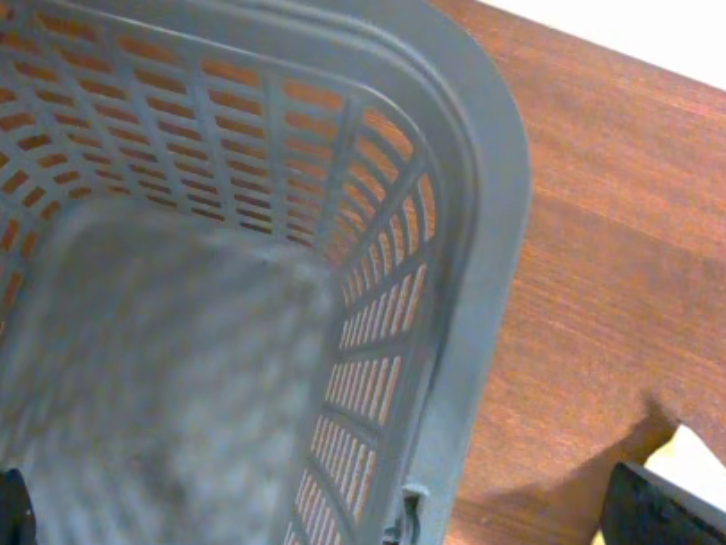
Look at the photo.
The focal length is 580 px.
For alignment with the grey basket at (170, 170), is a left correction of the hand required? Yes or no?
Answer: Yes
How much does the wrist need to advance for the fingertips to be even with the grey basket at (170, 170) (inches)? Number only.
Answer: 11.1
